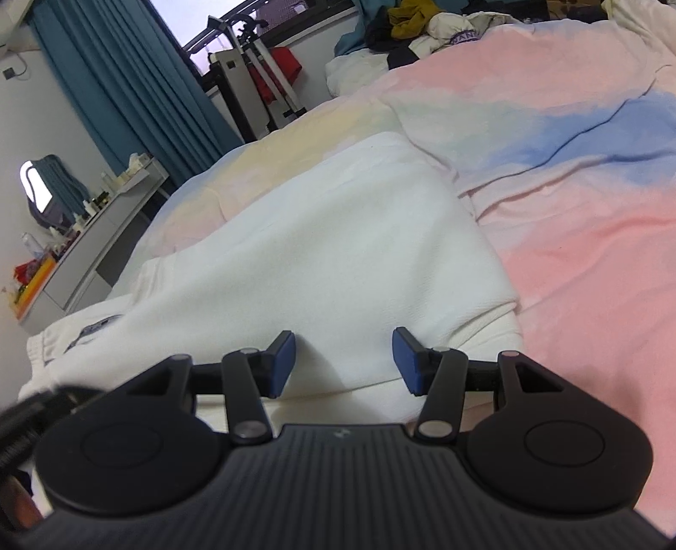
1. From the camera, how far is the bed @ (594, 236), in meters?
0.16 metres
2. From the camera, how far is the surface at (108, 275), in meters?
1.48 metres
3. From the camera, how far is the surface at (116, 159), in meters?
1.77 metres
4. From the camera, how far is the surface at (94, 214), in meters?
1.48 metres
